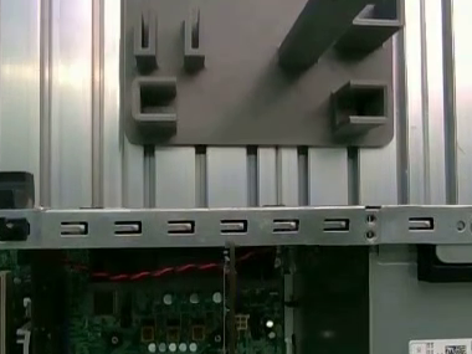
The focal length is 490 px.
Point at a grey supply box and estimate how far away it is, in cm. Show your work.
Pixel: (262, 14)
Edges: (123, 26), (400, 26)
Size in the image = 400 - 123 = 277 px
Physical size ≈ 20.1 cm
Depth = focal length * physical size / size in the image = 490 * 20.1 / 277 = 35.6 cm
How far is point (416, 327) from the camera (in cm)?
22.4
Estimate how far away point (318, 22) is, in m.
0.294
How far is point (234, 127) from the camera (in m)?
0.375
